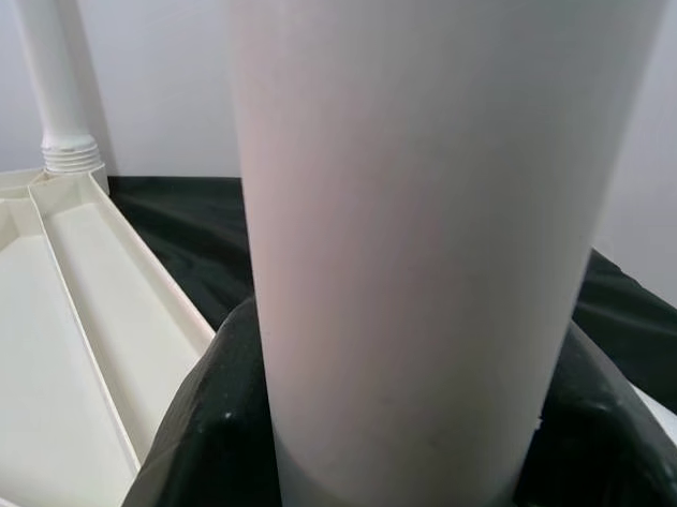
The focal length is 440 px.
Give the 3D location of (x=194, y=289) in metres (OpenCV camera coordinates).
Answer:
(-0.111, 0.028, 0.335)

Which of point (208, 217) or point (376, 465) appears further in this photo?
point (208, 217)

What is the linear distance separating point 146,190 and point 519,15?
0.52m

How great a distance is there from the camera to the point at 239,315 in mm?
72

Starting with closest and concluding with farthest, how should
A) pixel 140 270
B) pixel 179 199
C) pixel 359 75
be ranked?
pixel 359 75, pixel 140 270, pixel 179 199

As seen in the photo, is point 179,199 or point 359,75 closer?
point 359,75

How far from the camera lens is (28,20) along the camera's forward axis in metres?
0.38

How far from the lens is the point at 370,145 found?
45mm

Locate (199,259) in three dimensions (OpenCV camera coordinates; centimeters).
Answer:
(-12.3, 0.6, 38.3)

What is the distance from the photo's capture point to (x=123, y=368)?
25.0 centimetres

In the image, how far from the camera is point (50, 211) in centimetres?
43.8

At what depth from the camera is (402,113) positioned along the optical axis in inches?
1.70

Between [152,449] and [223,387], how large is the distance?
0.01 m

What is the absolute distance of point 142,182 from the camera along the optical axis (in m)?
0.50

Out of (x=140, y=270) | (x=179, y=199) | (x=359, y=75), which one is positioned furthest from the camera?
(x=179, y=199)

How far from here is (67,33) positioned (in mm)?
417

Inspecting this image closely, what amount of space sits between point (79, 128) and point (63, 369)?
30.4 centimetres

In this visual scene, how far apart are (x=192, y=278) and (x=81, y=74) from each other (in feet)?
0.86

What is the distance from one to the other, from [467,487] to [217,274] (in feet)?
1.08

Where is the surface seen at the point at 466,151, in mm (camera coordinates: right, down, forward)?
(13, -11, 45)

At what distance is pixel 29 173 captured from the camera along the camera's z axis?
434mm

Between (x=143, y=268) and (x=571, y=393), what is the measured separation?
351mm
